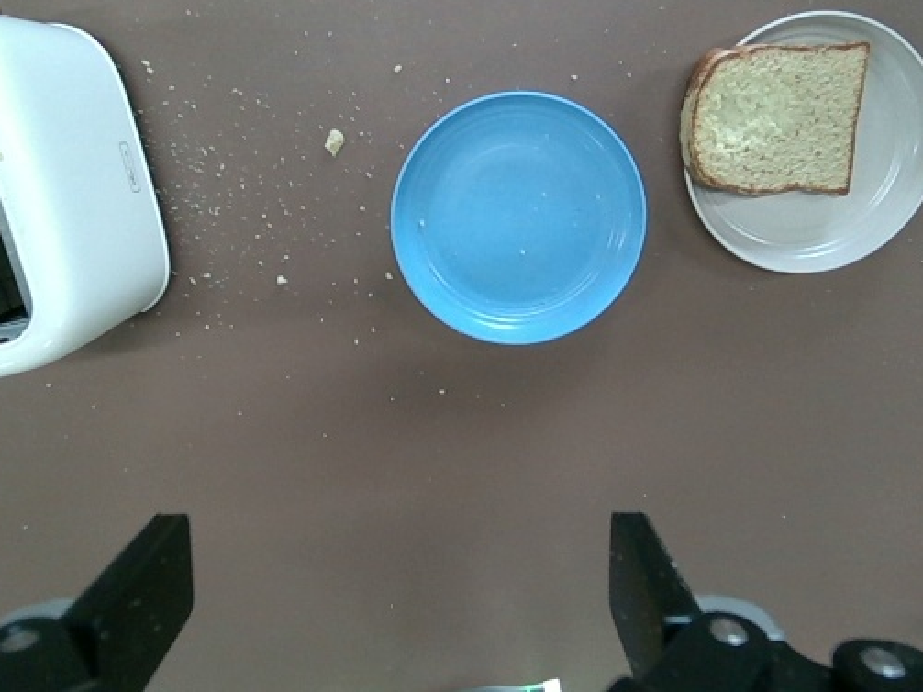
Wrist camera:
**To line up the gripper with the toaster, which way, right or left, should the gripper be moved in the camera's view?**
left

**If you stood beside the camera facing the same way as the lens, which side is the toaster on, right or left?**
left

